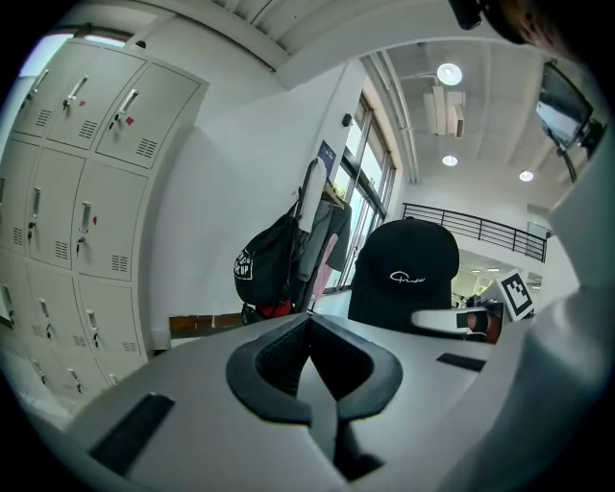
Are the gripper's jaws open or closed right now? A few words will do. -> They look slightly open.
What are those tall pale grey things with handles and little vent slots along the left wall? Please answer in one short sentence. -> They are metal lockers.
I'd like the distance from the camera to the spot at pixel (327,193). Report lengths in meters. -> In camera coordinates, the spot at pixel (327,193) has a depth of 0.99 metres.
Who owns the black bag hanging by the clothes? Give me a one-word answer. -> Unknown
